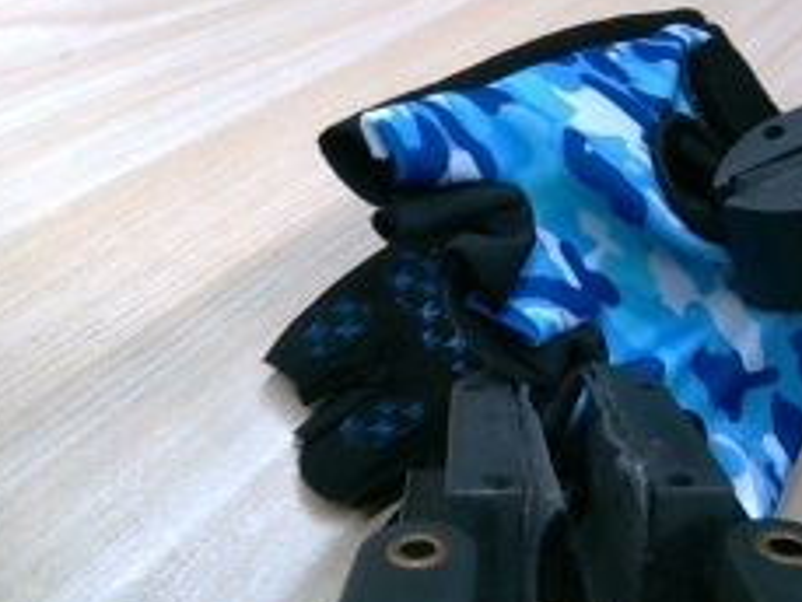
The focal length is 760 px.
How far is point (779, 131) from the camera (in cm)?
11.0
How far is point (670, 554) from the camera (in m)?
0.069
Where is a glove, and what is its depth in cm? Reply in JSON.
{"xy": [376, 348], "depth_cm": 15.7}
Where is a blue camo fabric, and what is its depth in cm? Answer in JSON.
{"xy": [548, 131], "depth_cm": 11.3}
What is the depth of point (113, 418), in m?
0.145
